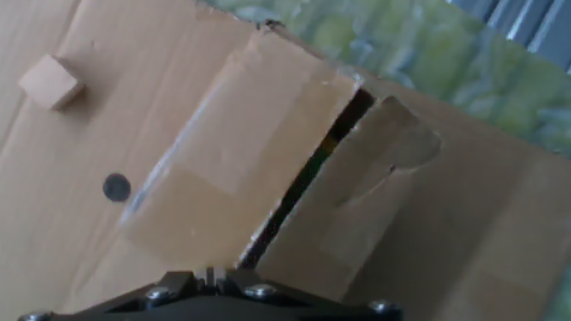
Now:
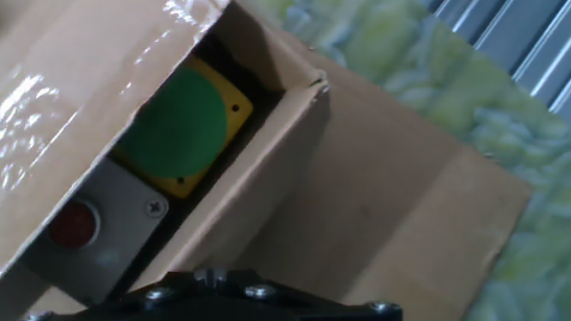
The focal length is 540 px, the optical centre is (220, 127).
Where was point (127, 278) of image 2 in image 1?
hidden
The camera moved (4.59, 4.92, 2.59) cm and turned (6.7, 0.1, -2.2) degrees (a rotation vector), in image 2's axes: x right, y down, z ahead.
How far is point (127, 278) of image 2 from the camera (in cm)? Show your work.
In image 1: hidden, so can't triangulate
Depth by eye ≈ 27.0 cm
